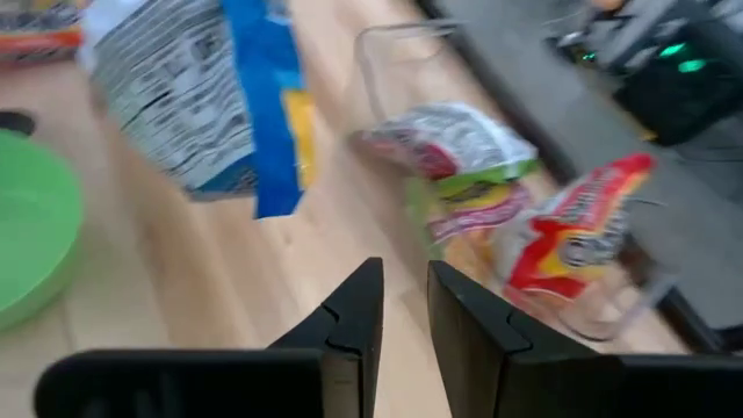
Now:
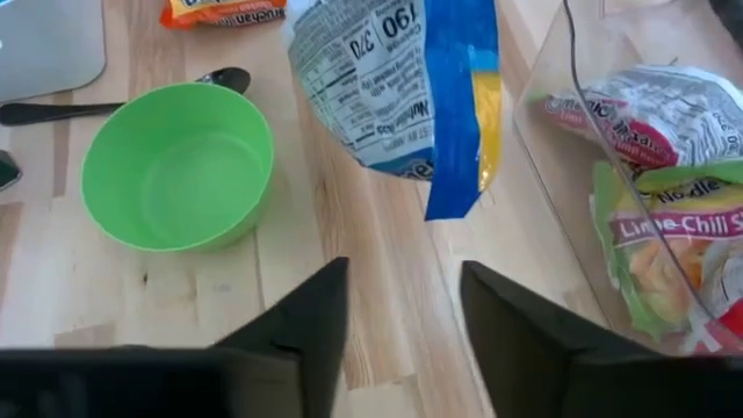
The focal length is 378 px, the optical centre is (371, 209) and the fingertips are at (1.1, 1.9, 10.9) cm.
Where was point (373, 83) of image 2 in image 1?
[191, 101]
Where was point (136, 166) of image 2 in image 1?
out of view
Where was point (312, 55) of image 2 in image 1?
[122, 77]
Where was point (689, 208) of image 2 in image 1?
[473, 206]
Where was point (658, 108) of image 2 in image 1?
[441, 132]
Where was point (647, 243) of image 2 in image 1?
[452, 238]
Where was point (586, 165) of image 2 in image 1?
[399, 183]
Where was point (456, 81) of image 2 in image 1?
[269, 93]
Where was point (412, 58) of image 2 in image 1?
[227, 76]
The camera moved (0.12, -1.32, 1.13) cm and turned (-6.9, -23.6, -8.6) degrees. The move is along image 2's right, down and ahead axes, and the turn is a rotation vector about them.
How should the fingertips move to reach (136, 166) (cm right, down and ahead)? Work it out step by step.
In image 1: out of view, so can't triangulate
Depth: about 26.3 cm
Right of the camera = (x - centre x) * depth / focal length = (136 - 371) * 26.3 / 378 = -16.4 cm
Down from the camera = (y - centre y) * depth / focal length = (166 - 209) * 26.3 / 378 = -3.0 cm
From the fingertips = (right, down, depth) - fingertips = (-16.4, -3.0, 26.3) - (1.1, 1.9, 10.9) = (-17.5, -4.9, 15.4) cm
Between the fingers? no
